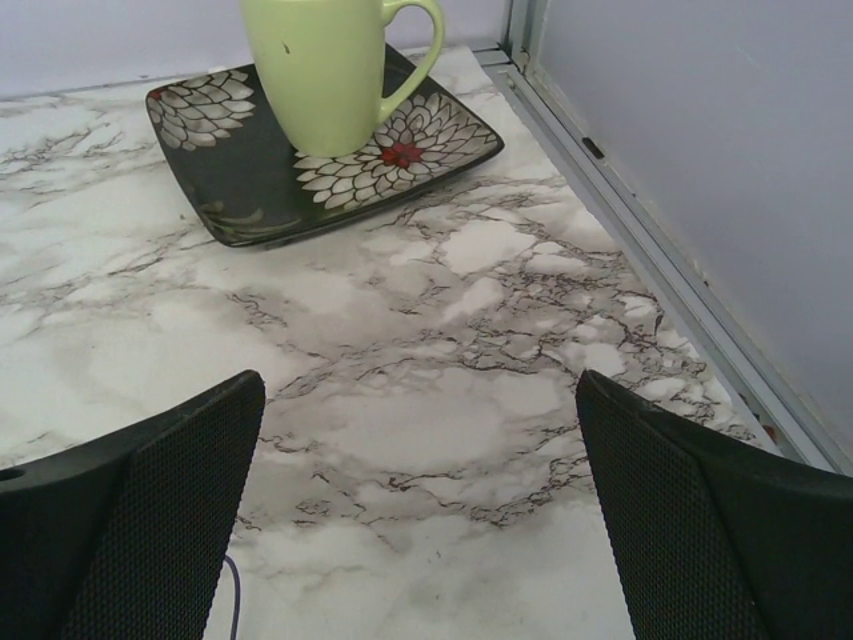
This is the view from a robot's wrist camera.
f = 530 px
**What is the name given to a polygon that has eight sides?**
An octagon.

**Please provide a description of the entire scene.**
A light green mug stands on a dark, square plate decorated with pale flowers, on a white surface with grey and brown marble-like veining. Pale walls or panels border the surface at the back and on the right, with a metallic strip along the right edge. Two dark, textured gripper fingers extend into view from the lower left and lower right.

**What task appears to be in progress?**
The gripper is open and empty near a mug on a plate, possibly before picking up the mug or after placing it.

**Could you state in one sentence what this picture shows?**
The picture shows two open, dark gripper fingers above a marble-patterned surface, with a light green mug resting on a floral plate towards the back.

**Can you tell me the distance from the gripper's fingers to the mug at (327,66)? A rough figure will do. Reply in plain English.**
About 22cm from the mug at (327,66).

